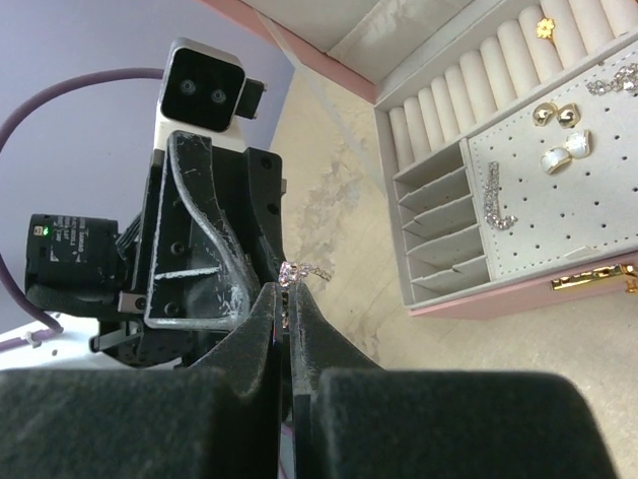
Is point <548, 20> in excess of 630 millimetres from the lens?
No.
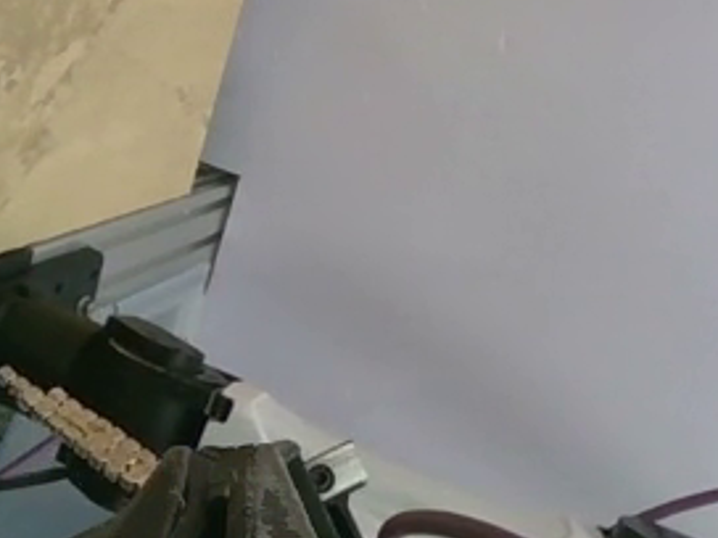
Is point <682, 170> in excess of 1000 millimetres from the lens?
No.
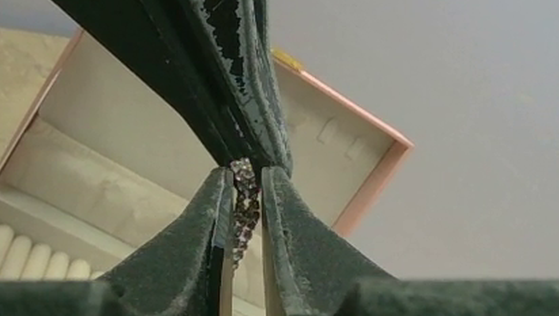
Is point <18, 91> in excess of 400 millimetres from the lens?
Yes.
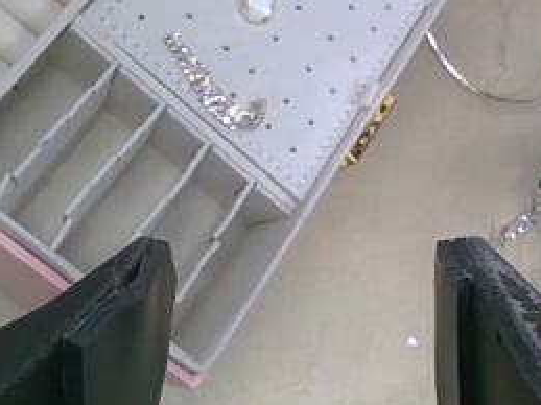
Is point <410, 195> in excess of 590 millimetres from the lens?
No.
